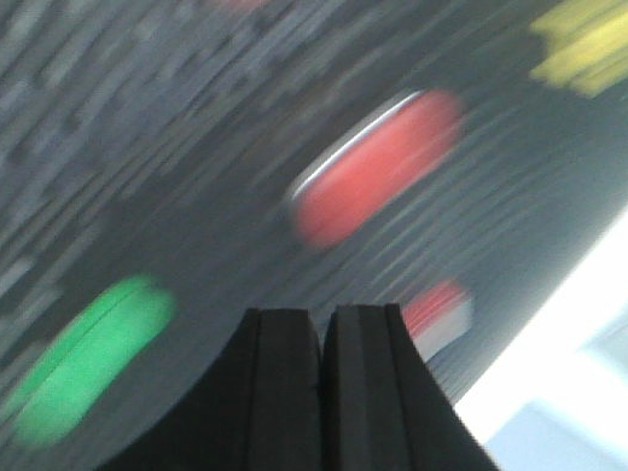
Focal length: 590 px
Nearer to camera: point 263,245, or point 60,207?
point 60,207
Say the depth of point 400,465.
7.2 centimeters
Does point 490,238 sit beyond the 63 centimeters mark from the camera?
no
